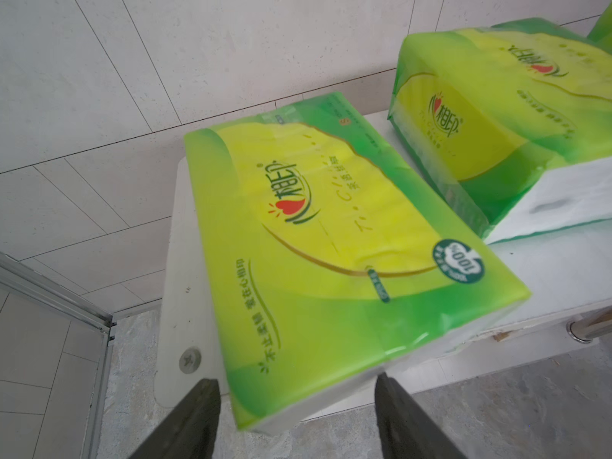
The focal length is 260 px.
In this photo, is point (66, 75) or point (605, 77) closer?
point (605, 77)

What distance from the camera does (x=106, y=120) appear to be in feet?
0.96

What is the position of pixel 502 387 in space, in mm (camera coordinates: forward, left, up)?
(400, -307, -231)

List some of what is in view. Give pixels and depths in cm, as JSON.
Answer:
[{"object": "green pack", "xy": [323, 246], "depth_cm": 9.4}]

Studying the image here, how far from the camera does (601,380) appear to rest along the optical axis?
15.60 inches

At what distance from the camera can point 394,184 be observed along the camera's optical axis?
112mm

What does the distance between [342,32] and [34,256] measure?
0.54 meters

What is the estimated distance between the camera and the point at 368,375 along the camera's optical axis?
81 millimetres

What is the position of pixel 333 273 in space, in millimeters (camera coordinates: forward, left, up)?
(87, -9, -14)

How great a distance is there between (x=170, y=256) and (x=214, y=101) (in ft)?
0.69

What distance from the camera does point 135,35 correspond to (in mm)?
250

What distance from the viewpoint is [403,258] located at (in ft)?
0.29

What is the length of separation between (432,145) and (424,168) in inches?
0.67

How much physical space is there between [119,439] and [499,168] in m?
0.59

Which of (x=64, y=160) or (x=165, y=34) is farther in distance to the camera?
(x=64, y=160)

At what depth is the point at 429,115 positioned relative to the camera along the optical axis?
174 millimetres

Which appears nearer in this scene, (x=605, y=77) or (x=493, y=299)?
(x=493, y=299)

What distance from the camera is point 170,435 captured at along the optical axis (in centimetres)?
6.2
